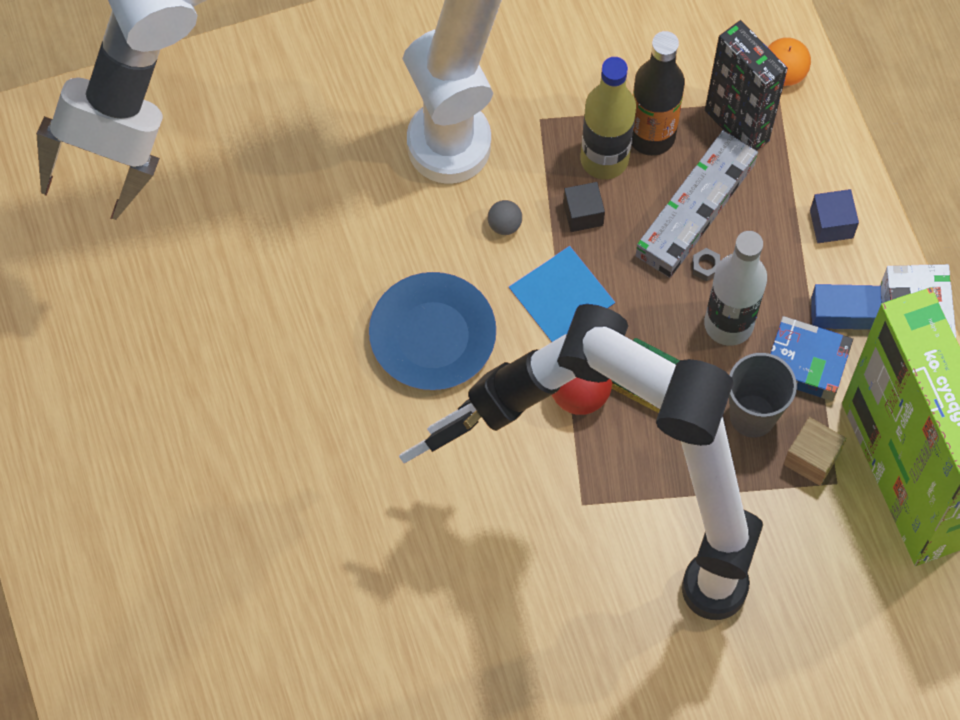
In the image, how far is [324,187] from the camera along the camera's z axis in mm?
2997

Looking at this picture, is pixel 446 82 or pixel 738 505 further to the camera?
pixel 446 82

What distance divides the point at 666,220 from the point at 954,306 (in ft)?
3.129

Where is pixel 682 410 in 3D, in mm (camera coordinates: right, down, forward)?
(189, 47, 2279)

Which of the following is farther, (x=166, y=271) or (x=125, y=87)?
(x=166, y=271)

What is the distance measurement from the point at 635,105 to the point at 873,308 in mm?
371

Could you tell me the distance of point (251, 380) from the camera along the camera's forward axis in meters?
2.904

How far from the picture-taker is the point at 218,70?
3057mm

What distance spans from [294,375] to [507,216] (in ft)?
1.048

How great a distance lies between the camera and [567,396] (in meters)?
2.838

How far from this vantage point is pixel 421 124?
299.0cm

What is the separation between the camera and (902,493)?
9.090 feet

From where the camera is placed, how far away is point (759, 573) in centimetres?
281.7

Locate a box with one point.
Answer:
[813,356]

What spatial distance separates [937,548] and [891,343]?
289mm

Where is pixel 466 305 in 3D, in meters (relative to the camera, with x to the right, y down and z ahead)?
(-0.016, -0.065, 2.929)

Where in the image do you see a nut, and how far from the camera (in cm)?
[705,256], 295.4 cm

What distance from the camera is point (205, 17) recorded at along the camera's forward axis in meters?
3.929
